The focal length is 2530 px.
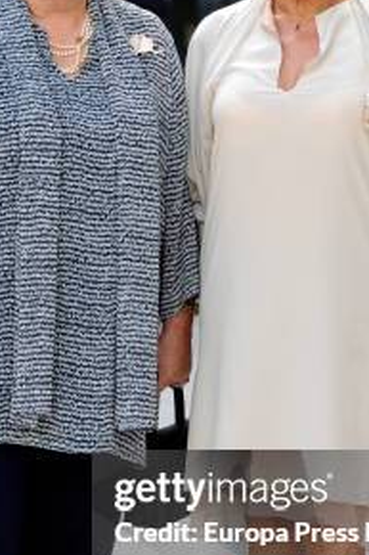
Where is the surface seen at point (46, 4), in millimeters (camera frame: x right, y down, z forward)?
(-241, -477, 4436)

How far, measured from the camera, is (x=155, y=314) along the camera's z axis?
444cm

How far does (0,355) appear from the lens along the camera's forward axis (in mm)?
4369

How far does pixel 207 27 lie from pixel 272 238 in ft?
1.42

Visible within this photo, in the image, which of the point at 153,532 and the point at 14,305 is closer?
the point at 14,305

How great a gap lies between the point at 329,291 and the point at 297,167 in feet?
0.74

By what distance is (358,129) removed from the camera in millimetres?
4414

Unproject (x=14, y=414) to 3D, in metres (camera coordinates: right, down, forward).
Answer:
(-0.29, 0.23, 4.33)

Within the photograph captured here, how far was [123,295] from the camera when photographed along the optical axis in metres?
4.39

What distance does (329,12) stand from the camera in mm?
4515

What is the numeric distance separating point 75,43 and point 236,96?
0.30 m

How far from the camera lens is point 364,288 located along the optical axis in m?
4.47

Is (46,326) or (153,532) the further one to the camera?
(153,532)

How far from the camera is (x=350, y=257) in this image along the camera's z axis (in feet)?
14.6

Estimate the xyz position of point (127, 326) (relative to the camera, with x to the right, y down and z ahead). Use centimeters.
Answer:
(-10, 8, 441)

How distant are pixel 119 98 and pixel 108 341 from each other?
1.39 ft

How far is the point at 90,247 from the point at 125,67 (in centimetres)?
33

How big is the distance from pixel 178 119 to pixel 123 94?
14cm

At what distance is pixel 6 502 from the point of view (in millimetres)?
4417

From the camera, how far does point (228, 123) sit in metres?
4.45
